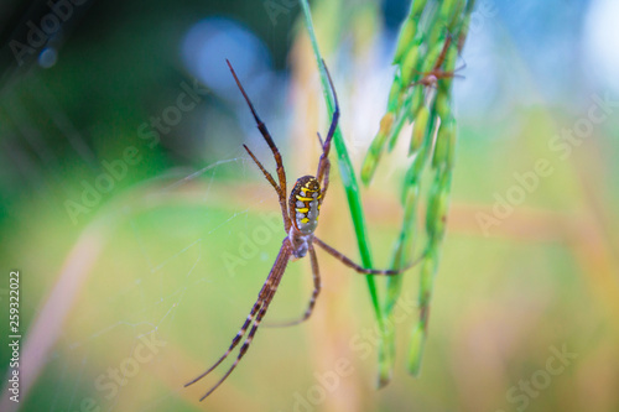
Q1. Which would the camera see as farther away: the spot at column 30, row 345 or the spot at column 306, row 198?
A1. the spot at column 30, row 345

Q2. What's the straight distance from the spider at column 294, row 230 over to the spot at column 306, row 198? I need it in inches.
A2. 0.5 in

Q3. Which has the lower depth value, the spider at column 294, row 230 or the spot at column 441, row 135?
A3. the spot at column 441, row 135

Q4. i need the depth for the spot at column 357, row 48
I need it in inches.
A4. 4.3 in

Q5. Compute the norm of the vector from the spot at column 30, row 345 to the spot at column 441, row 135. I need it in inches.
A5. 3.6 in

